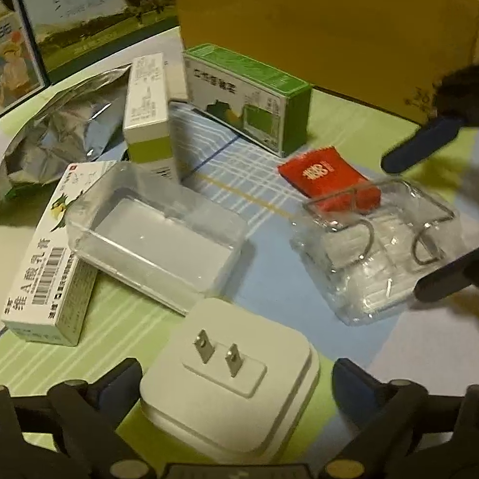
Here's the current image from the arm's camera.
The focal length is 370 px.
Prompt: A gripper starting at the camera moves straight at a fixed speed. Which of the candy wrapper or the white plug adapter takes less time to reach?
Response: the white plug adapter

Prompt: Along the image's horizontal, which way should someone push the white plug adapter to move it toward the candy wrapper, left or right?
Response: right

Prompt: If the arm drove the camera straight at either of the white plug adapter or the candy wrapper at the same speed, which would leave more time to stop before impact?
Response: the candy wrapper

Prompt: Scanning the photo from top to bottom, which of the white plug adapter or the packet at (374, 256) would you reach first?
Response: the packet

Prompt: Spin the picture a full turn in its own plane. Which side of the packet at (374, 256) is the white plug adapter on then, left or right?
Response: left

